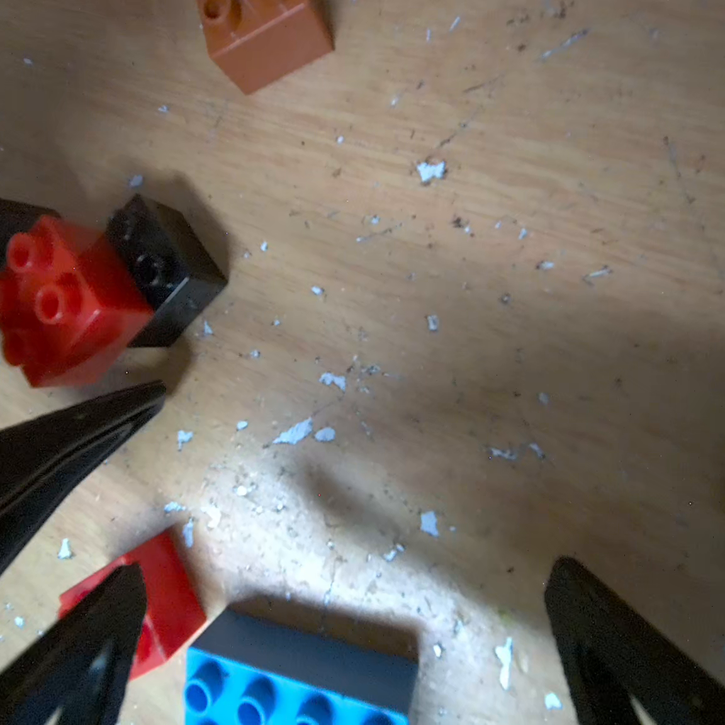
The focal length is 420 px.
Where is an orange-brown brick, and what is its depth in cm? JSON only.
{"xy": [262, 15], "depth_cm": 11.3}
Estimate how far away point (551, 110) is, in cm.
10.8
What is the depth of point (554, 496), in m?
0.108
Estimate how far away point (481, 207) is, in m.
0.114
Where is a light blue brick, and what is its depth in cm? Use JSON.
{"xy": [266, 673], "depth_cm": 11.2}
